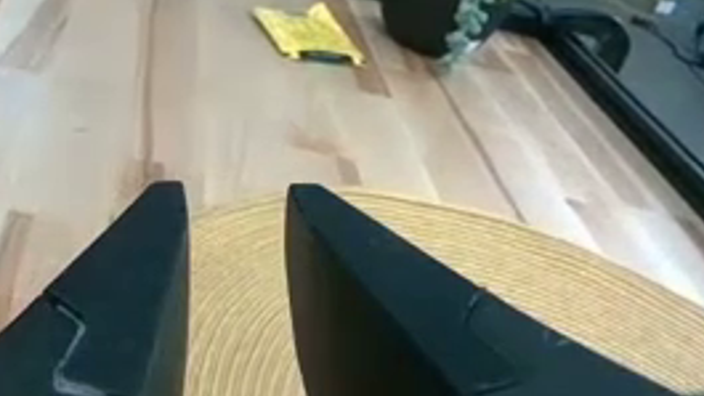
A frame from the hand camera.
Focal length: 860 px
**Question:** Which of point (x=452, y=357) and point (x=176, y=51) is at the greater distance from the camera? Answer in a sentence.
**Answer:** I think point (x=176, y=51).

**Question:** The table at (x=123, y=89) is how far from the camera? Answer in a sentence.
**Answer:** I'd estimate 47.1 centimetres.

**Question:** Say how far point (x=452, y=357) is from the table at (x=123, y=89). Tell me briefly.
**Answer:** Straight line: 43.0 centimetres.

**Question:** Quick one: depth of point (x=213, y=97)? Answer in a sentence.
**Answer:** Its depth is about 49.9 centimetres.

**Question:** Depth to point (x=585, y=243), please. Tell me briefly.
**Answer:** Close to 50.6 centimetres.

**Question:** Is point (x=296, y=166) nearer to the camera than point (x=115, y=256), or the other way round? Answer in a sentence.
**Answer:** The closer one is point (x=115, y=256).

